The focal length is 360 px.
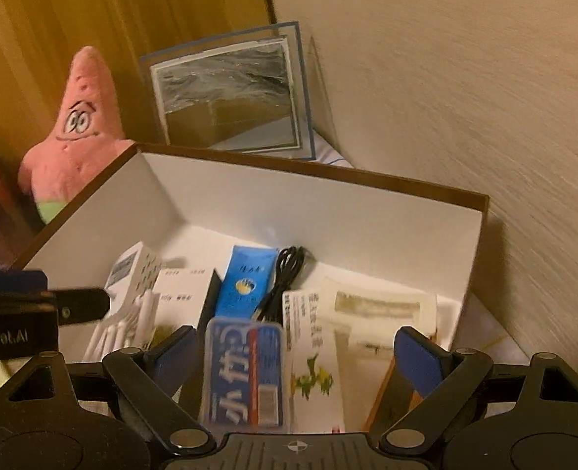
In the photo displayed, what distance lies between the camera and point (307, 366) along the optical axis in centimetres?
25.2

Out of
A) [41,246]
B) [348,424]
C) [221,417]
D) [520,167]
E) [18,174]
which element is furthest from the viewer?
[18,174]

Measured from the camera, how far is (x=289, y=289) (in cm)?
33.7

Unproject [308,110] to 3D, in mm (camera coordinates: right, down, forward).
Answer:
(22, -147, 422)

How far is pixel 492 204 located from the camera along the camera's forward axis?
230 millimetres

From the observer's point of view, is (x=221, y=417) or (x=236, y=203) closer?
(x=221, y=417)

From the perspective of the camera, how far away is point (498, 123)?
19.4 centimetres

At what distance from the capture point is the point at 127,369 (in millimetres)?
80

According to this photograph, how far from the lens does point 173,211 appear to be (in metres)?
0.422

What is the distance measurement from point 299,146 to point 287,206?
15.9cm

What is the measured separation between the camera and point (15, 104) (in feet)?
1.293

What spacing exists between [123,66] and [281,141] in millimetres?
248

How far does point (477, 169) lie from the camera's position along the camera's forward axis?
0.233 meters

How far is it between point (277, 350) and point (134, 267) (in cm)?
16.3

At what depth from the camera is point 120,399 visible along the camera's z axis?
72mm

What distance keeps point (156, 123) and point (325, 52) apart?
24.3 centimetres

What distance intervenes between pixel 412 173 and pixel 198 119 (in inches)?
11.08

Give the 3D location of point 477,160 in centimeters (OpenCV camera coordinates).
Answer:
(13.0, -5.2, 22.9)

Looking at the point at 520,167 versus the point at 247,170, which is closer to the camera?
the point at 520,167

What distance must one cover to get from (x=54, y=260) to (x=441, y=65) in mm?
368

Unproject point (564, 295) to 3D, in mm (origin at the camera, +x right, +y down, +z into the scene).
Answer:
(172, 37, 182)

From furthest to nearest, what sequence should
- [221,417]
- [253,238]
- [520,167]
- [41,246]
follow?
[253,238] → [41,246] → [221,417] → [520,167]

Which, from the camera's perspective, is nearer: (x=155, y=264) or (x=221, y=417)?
(x=221, y=417)
